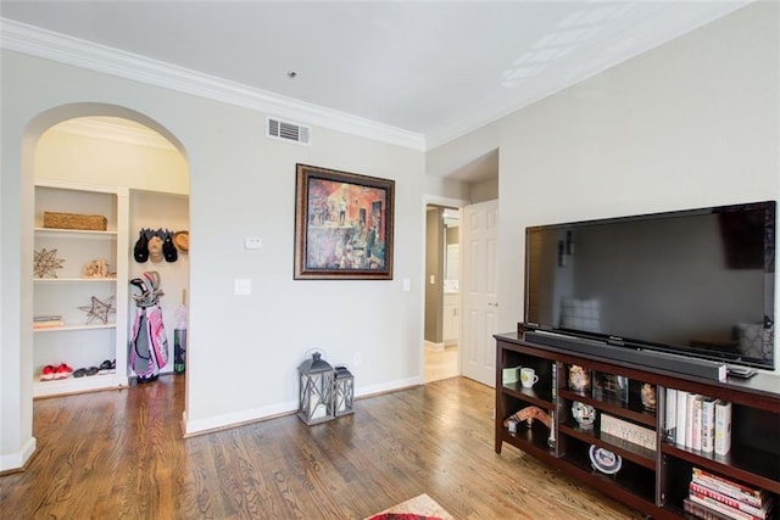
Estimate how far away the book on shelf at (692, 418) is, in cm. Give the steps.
Edge pixels: (693, 394), (691, 450)
Real size ≈ 26.4 cm
Apparent size = √((693 − 691)² + (450 − 394)²) = 56 px
Focal length ≈ 350 px
Depth = focal length × real size ÷ apparent size = 350 × 26.4 ÷ 56 = 165.0 cm
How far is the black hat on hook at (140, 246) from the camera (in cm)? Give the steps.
Edge pixels: (141, 229), (141, 263)
Real size ≈ 38.6 cm
Apparent size = 263 − 229 = 34 px
Depth = focal length × real size ÷ apparent size = 350 × 38.6 ÷ 34 = 397.4 cm
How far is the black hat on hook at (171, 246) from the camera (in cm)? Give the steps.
Edge pixels: (165, 230), (173, 262)
Real size ≈ 39.3 cm
Apparent size = √((173 − 165)² + (262 − 230)²) = 33 px
Depth = focal length × real size ÷ apparent size = 350 × 39.3 ÷ 33 = 416.8 cm
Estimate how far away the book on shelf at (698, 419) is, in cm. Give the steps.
Edge pixels: (698, 394), (696, 450)
Real size ≈ 26.2 cm
Apparent size = √((698 − 696)² + (450 − 394)²) = 56 px
Depth = focal length × real size ÷ apparent size = 350 × 26.2 ÷ 56 = 163.8 cm
